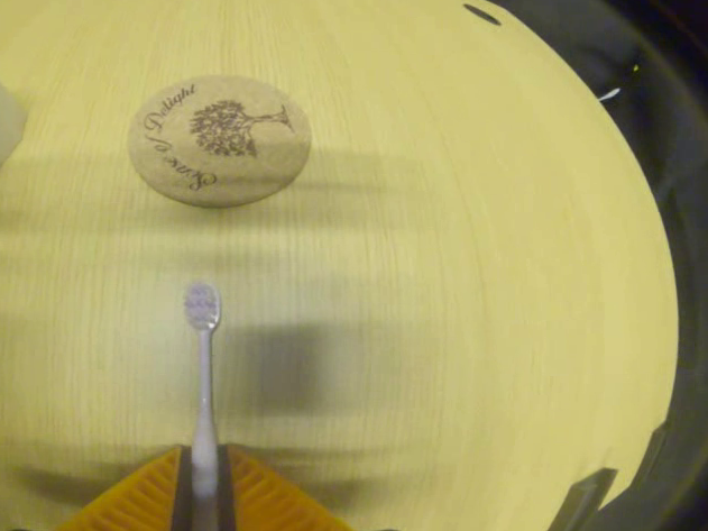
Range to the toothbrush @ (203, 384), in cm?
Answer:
12.4
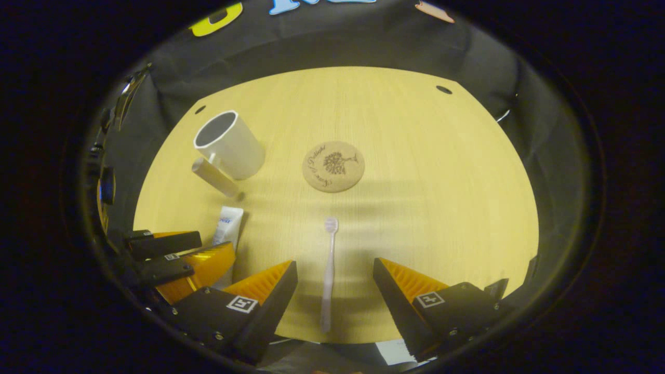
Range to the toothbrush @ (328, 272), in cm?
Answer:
17.3
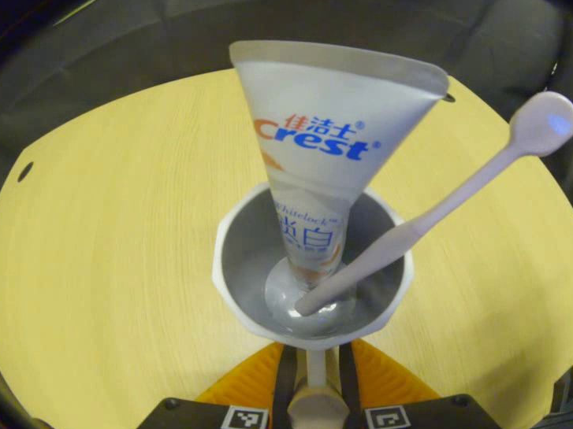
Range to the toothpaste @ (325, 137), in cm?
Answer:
6.2
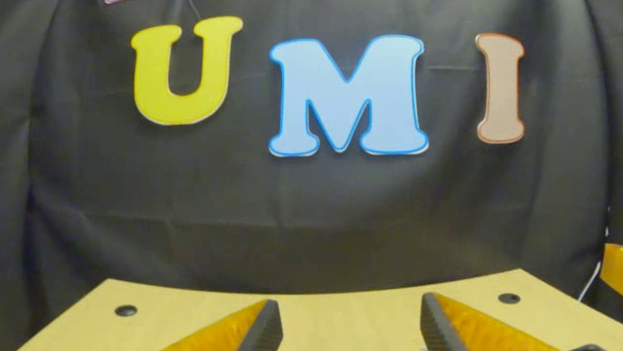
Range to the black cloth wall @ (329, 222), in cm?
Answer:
76.0
